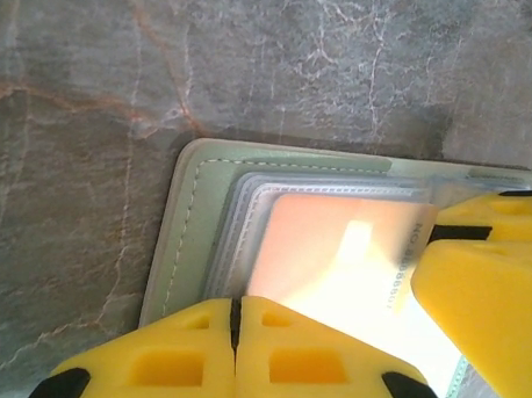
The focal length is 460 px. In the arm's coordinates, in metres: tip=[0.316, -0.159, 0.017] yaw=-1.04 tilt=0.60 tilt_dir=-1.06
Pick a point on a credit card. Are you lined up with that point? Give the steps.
Credit card: at (325, 255)
Going straight down, the gripper lands at: (217, 302)
Offset right in the image ≈ 0.029 m
Offset up in the image ≈ 0.000 m
Image right, in the arm's axes = (cos(yaw), sin(yaw)) = (cos(-1.04), sin(-1.04)) = (0.506, -0.862)
Image up, in the arm's axes = (-sin(yaw), cos(yaw)) = (0.862, 0.506)
Move = offset right · image right + offset up · image up = 0.029 · (0.506, -0.862) + 0.000 · (0.862, 0.506) = (0.015, -0.025) m
Goal = tip + move = (0.316, -0.159) + (0.015, -0.025) = (0.331, -0.184) m
Distance to move = √(0.015² + (-0.025)²) = 0.029 m
Lined up (within 0.02 m)? 0.029 ≥ 0.02, so no
